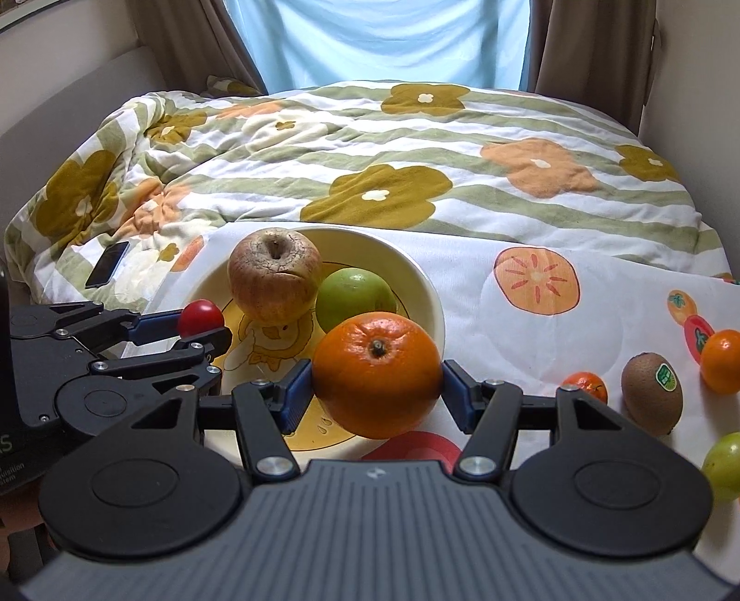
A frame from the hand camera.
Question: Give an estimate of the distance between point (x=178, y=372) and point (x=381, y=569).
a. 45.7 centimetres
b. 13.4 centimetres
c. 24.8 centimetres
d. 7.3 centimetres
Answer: b

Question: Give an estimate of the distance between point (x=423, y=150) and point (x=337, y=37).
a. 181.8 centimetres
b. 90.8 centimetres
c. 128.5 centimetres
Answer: b

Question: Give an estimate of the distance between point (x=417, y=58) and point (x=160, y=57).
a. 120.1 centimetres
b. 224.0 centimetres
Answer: a

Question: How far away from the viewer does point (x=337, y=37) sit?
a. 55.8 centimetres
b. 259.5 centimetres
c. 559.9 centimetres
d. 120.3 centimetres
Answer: d

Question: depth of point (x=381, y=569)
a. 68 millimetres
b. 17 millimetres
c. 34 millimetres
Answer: c

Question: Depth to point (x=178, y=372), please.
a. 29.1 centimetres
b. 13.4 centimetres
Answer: b

